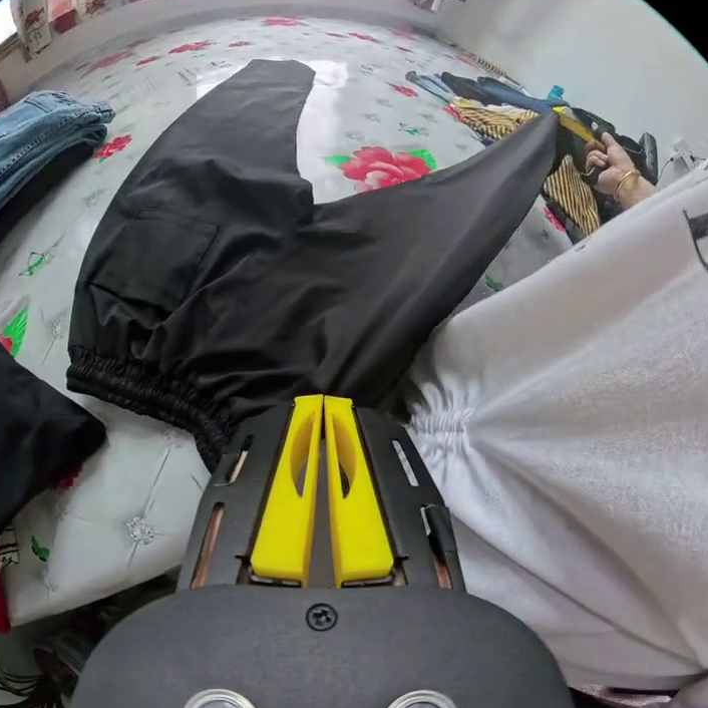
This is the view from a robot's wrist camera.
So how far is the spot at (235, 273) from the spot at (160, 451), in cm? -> Close to 17.3 cm.
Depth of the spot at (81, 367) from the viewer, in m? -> Around 0.171 m.
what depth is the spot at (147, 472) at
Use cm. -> Its depth is about 18.2 cm.
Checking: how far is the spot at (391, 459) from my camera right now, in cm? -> Its depth is about 8.6 cm.
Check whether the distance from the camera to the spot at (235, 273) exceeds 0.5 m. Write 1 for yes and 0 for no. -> 0
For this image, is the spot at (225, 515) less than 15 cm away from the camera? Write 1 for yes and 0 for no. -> 1
